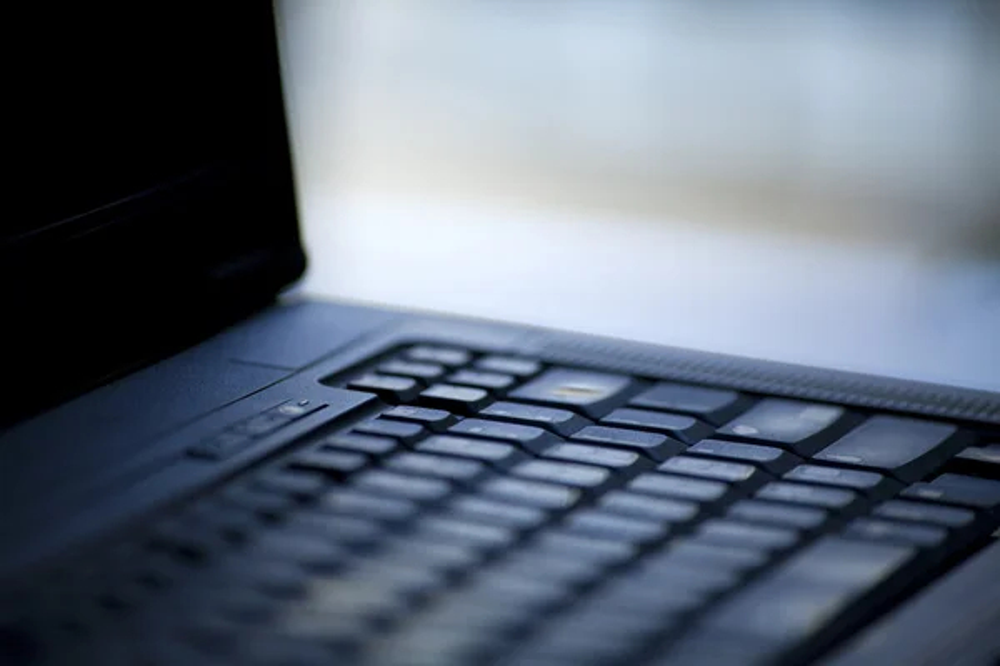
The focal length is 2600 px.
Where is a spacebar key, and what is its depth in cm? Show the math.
Position in the image: (810, 591)
Endpoints: (710, 633), (912, 548)
Size in pixels = sqrt((912 - 710)**2 + (633 - 548)**2) = 219 px
Physical size ~ 3.6 cm
Distance = focal length * physical size / size in pixels = 2600 * 3.6 / 219 = 42.7 cm
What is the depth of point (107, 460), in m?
0.491
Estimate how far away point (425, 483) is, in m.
0.469
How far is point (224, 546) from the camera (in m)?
0.447
